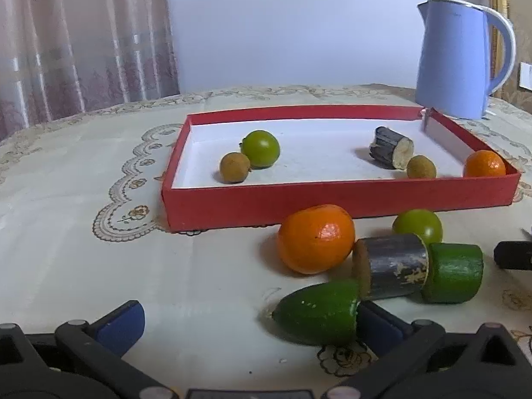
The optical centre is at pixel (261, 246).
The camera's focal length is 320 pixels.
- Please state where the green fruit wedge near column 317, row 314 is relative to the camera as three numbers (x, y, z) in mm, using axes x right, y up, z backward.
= 29, -38, -133
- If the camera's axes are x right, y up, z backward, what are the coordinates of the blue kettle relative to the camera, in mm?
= 379, 262, -462
